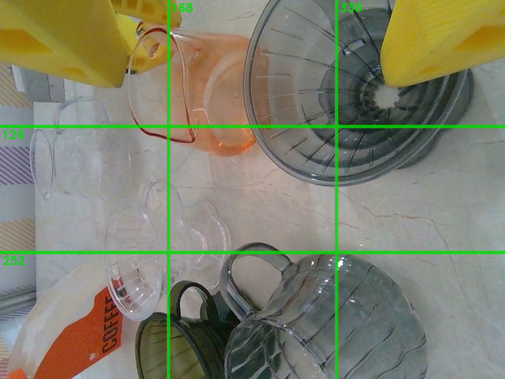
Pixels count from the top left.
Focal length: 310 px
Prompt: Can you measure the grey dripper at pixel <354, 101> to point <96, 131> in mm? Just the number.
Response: 412

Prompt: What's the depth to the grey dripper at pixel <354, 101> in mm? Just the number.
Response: 203

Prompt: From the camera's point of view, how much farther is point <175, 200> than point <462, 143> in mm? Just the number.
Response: 171

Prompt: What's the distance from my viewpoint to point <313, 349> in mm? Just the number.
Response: 143

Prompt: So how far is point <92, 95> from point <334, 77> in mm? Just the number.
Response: 414

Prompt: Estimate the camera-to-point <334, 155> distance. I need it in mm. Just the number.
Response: 163

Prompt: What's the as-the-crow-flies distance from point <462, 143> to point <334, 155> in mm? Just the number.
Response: 80

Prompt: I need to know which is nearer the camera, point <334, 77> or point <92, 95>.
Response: point <334, 77>

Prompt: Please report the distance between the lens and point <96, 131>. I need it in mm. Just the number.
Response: 472

